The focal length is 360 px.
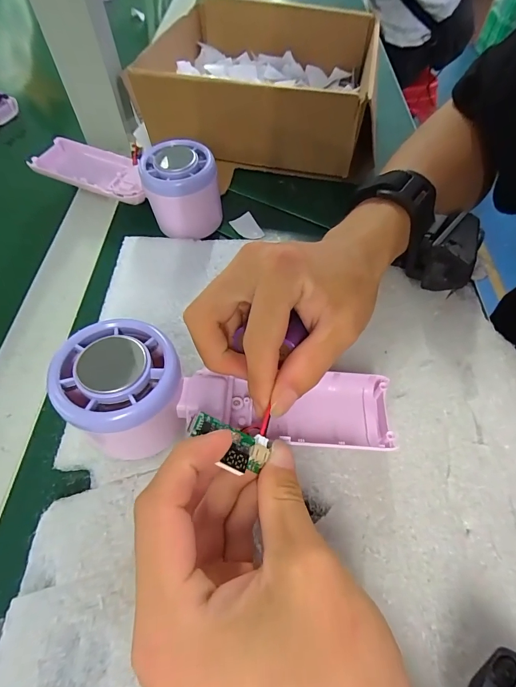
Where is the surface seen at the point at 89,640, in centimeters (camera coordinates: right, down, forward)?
(-7.2, 12.9, 15.5)

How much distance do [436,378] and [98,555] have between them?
0.210 metres

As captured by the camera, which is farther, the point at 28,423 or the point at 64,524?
the point at 28,423

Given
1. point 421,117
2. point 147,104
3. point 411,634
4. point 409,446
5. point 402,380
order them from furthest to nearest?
point 421,117
point 147,104
point 402,380
point 409,446
point 411,634

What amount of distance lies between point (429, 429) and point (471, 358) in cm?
6.2

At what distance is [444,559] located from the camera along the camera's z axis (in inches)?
6.59

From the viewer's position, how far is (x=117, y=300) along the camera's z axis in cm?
25.3

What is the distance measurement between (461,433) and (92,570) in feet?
0.672

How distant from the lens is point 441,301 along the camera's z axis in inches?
10.08

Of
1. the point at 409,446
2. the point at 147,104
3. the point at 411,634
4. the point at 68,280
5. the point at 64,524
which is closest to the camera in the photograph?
the point at 411,634

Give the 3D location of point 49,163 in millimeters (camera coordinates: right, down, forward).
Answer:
(-174, -151, 311)

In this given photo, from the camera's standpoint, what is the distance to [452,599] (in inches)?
6.27

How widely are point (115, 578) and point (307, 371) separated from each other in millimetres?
131

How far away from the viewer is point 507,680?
12.2cm

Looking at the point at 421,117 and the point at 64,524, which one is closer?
the point at 64,524

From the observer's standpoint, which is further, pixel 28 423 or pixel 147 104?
pixel 147 104

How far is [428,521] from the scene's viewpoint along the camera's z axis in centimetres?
17.7

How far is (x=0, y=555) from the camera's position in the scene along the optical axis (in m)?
0.180

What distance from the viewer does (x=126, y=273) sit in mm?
265

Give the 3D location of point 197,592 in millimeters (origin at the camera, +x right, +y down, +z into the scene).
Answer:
(-18, 74, 105)

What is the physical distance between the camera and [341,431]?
0.620 ft

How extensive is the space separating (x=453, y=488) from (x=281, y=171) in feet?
1.007

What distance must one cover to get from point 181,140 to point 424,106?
1.191 meters
